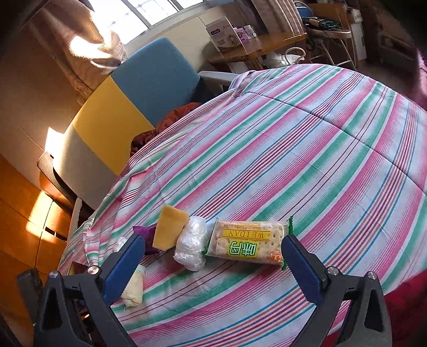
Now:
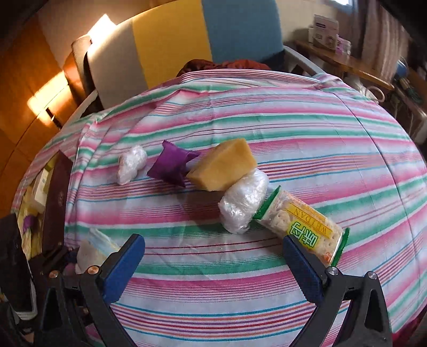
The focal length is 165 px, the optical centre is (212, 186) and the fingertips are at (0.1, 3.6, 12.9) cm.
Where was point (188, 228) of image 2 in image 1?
[171, 279]
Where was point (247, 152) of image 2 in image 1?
[174, 212]
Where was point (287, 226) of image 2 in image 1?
[226, 249]
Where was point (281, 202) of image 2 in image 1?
[218, 231]
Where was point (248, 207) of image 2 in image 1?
[191, 250]
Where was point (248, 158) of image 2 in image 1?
[177, 215]
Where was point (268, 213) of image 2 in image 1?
[211, 246]
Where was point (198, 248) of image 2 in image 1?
[182, 290]
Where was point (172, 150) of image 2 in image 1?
[139, 231]
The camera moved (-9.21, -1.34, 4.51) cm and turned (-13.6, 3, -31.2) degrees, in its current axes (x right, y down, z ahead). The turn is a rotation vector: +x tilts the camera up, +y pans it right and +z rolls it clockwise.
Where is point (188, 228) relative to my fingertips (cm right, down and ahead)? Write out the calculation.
Same point in image 1: (171, 279)
Lens distortion: too large to triangulate
Estimated depth ≈ 17.9 cm
Right of the camera = (x - centre x) * depth / focal length = (188 - 212) * 17.9 / 165 = -2.6 cm
Down from the camera = (y - centre y) * depth / focal length = (228 - 186) * 17.9 / 165 = 4.6 cm
Offset = (right, down, depth) - fingertips = (-2.6, 4.6, 17.9) - (0.1, 3.6, 12.9) = (-2.7, 1.0, 5.0) cm
Between the fingers? no
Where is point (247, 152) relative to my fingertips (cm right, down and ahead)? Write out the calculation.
Same point in image 1: (174, 212)
Lens distortion: small
Corrected for the turn = (174, 212) rotated by (13.6, -3, 31.2) degrees = (167, 148)
Shift in x = 167 - 247 = -80 px
Pixels from centre = 167 - 212 = -45 px
Depth = (focal length * move right - pixels from centre * move ahead) / shift = (165 * (-9.21) - (-45) * 4.51) / (-80) = (-1519.65 - (-202.95)) / (-80) = -1316.7 / (-80) = 16.5 cm
Right of the camera ≈ 3.6 cm
Down from the camera ≈ -3.6 cm
Offset = (right, down, depth) - fingertips = (3.6, -3.6, 16.5) - (0.1, 3.6, 12.9) = (3.5, -7.2, 3.6) cm
Between the fingers? no
